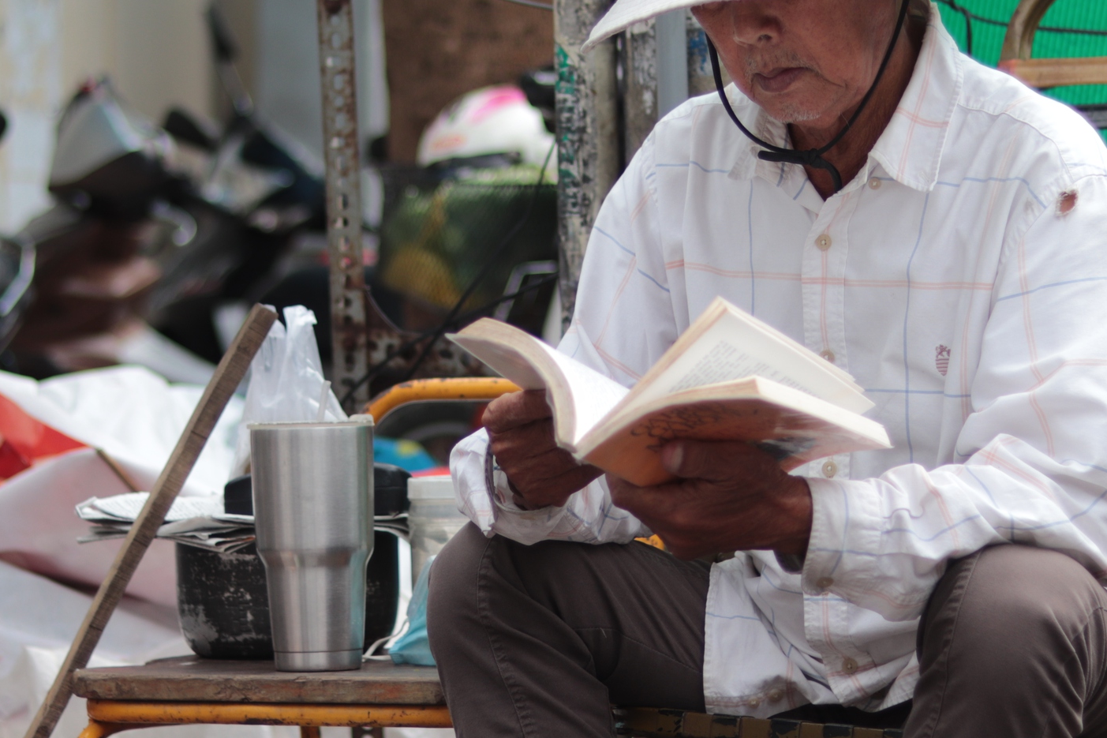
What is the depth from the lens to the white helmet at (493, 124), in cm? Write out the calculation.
Edges: (419, 142), (553, 142)
Physical size across the line of sight ~ 35.7 cm
Size in the image = 553 - 419 = 134 px
Focal length ~ 1940 px
Distance from the camera = focal length * physical size / size in the image = 1940 * 35.7 / 134 = 516.9 cm
